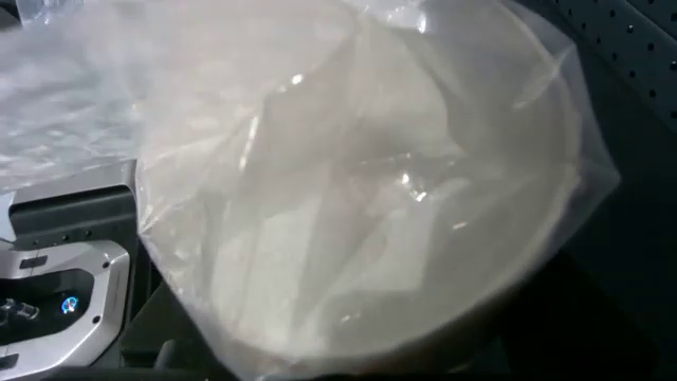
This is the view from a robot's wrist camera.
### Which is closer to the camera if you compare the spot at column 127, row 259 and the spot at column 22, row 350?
The spot at column 22, row 350.

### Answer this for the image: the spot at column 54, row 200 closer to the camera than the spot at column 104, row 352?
No.

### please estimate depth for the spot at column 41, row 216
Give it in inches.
About 15.8 inches.

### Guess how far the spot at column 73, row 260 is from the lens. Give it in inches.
About 14.5 inches.

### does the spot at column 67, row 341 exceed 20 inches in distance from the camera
No.

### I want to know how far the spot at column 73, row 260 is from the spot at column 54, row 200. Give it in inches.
About 3.6 inches.

